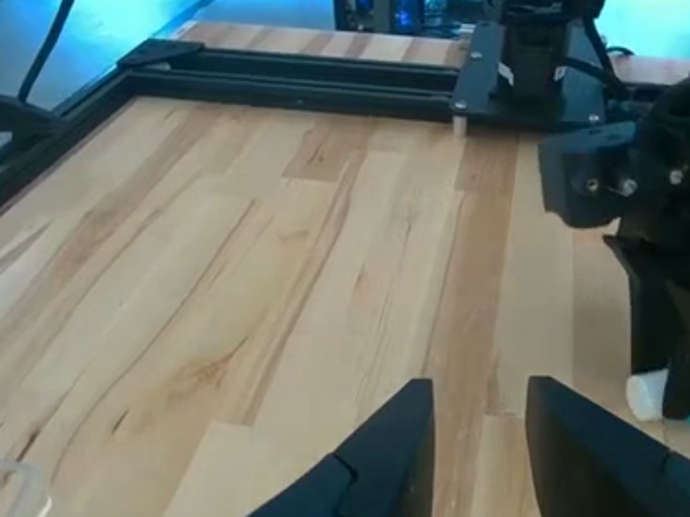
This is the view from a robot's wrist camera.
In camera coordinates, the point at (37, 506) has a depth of 0.276 m.
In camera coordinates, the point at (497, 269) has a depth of 0.368 m.
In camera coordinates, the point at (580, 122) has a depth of 0.454 m.
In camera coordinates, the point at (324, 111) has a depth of 0.540 m.
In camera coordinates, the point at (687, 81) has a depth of 0.221 m.
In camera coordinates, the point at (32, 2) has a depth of 3.412 m.
